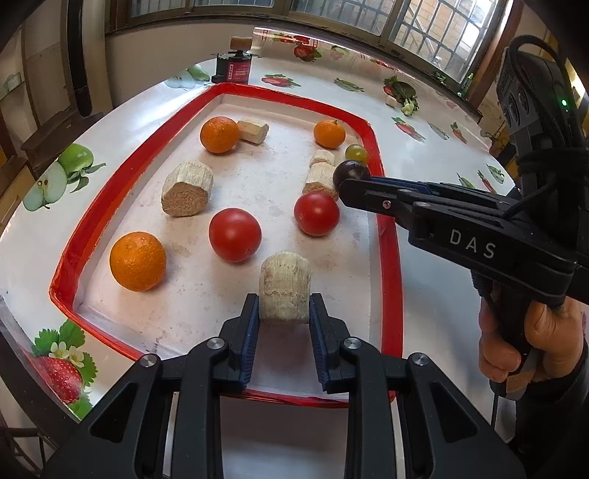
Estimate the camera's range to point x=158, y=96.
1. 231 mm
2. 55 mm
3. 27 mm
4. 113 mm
1. 231 mm
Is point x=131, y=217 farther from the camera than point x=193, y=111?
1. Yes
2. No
2. No
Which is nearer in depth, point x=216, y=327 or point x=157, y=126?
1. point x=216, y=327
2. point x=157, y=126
1. point x=216, y=327
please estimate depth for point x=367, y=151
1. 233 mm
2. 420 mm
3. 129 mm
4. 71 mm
1. 233 mm
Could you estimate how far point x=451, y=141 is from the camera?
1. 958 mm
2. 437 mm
2. 437 mm
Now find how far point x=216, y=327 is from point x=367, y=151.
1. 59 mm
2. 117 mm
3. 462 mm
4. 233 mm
4. 233 mm
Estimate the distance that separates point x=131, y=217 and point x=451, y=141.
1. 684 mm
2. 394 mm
1. 684 mm
